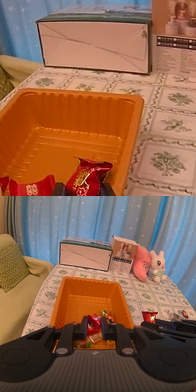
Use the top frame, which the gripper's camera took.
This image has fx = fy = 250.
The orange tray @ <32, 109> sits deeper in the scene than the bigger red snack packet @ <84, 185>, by 31 centimetres.
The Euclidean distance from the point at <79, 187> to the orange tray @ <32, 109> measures 33 centimetres.
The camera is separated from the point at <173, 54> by 56 centimetres.
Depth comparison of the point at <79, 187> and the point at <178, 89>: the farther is the point at <178, 89>.
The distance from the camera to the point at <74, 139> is 42 centimetres.
